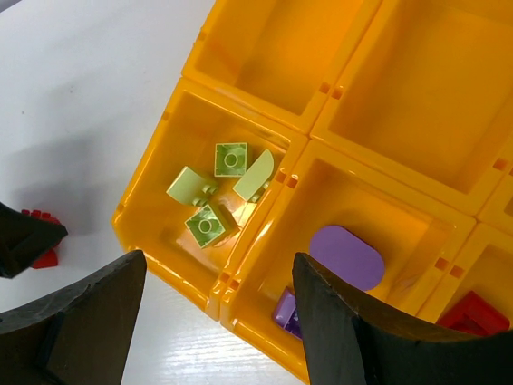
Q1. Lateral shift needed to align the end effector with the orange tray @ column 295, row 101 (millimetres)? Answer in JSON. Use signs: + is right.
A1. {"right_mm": 65}

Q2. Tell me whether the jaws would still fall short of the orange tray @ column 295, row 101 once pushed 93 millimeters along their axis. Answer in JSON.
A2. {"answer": true}

